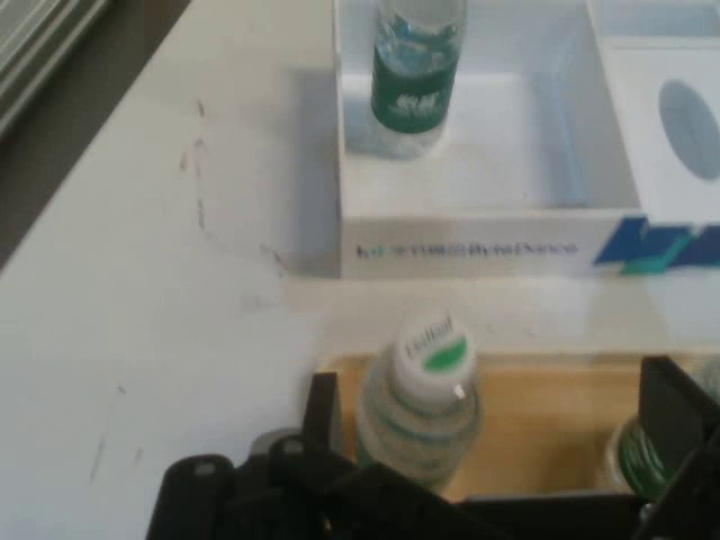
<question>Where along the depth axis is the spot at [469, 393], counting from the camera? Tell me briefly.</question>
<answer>From where the picture was taken, the spot at [469, 393] is about 28.5 cm away.</answer>
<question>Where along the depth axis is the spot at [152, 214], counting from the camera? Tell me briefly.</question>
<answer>From where the picture was taken, the spot at [152, 214] is about 50.3 cm away.</answer>
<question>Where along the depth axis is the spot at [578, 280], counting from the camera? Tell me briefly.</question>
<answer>From where the picture was taken, the spot at [578, 280] is about 50.0 cm away.</answer>
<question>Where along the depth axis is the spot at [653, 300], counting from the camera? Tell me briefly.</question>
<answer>From where the picture was taken, the spot at [653, 300] is about 49.6 cm away.</answer>
